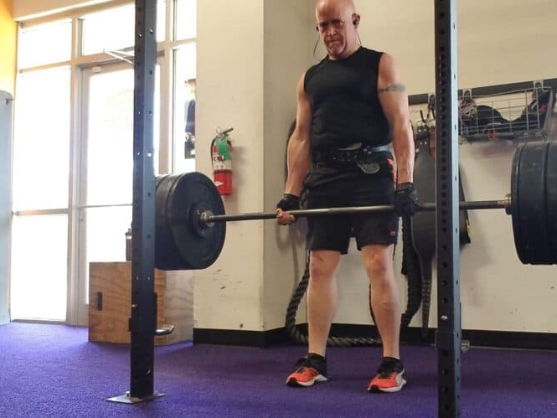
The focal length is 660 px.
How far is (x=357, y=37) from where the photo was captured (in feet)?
7.88

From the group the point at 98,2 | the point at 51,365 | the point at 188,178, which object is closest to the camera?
the point at 188,178

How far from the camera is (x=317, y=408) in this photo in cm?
197

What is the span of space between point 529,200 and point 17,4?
4.98 m

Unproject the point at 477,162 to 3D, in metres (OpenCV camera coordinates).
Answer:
(1.03, -0.24, 3.34)

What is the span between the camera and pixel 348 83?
7.60 ft

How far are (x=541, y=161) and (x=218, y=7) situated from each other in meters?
2.54

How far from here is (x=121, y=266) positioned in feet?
12.4

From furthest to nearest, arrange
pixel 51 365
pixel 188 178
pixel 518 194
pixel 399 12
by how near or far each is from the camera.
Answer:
pixel 399 12
pixel 51 365
pixel 188 178
pixel 518 194

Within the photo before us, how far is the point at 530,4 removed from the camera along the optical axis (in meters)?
3.28

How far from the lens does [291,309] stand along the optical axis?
11.6ft

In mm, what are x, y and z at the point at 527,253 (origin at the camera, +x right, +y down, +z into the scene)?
(639, 114, 1649)

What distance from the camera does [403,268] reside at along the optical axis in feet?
11.2

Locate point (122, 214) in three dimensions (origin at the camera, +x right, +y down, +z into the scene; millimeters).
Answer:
(-1137, 37, 4883)

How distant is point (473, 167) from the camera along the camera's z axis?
3.35 metres

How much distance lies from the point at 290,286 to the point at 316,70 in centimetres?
156

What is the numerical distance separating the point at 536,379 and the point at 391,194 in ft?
2.93

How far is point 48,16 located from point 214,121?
2.42 m

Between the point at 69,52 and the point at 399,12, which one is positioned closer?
the point at 399,12

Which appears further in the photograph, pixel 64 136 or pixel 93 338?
pixel 64 136

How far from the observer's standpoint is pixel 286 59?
3754 mm

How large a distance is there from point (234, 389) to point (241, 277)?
4.17 ft

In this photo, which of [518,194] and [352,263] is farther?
[352,263]
